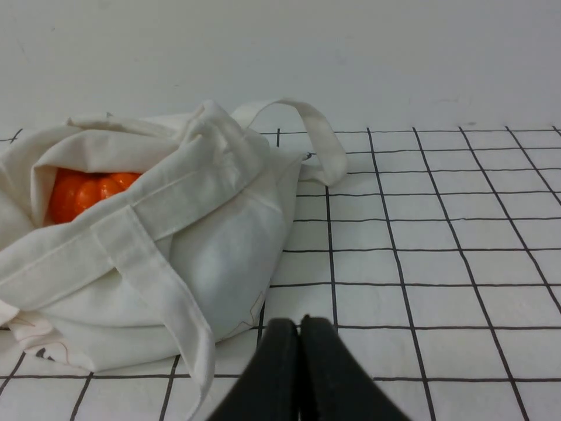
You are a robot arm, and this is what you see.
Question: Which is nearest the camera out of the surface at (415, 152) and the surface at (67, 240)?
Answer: The surface at (67, 240).

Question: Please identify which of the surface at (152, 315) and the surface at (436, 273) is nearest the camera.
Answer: The surface at (152, 315).

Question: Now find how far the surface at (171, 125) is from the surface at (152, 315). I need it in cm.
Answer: 21.4 cm.

